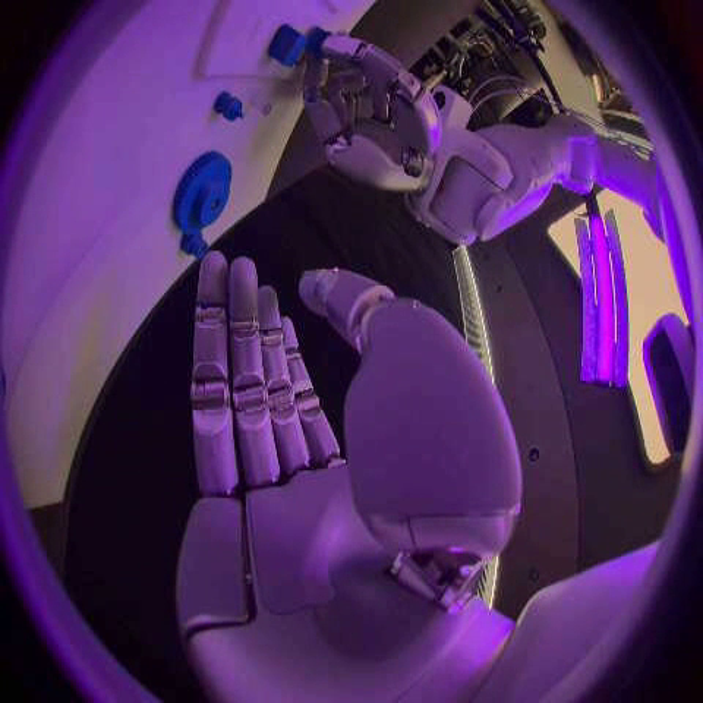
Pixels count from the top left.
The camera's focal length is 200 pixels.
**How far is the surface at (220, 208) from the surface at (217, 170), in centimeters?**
About 3.2 cm, straight-line.

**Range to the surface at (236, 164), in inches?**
It's roughly 5.8 in from the lens.

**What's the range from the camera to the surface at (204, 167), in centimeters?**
Looks like 10.1 cm.

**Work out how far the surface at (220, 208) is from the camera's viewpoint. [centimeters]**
14.0 cm or so.

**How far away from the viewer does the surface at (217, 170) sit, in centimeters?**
Roughly 11.2 cm from the viewpoint.

